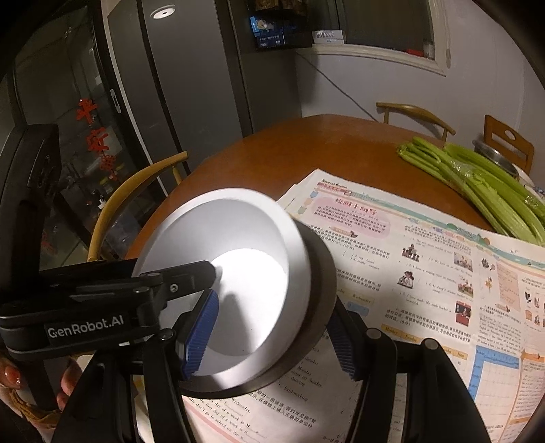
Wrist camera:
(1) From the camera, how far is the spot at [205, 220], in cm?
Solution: 13.4 cm
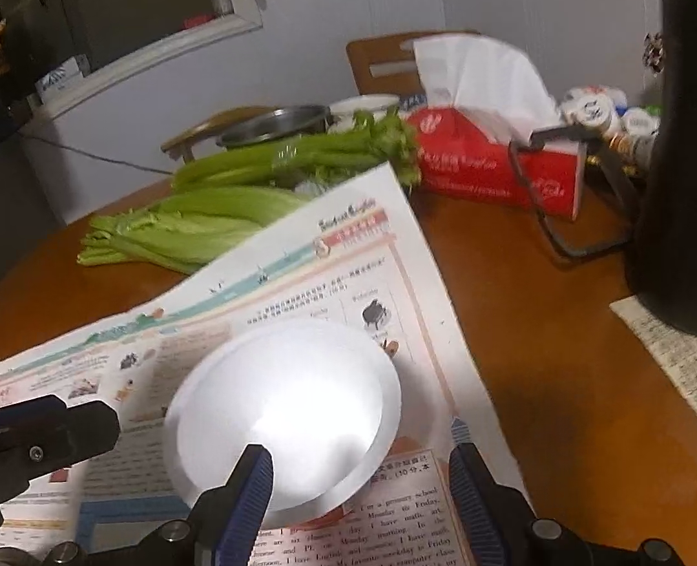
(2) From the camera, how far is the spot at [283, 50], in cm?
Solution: 116.0 cm
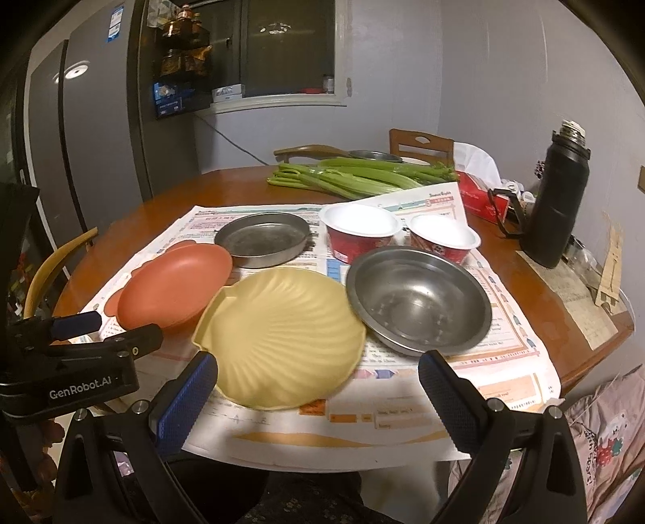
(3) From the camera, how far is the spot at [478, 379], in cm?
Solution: 18.1 cm
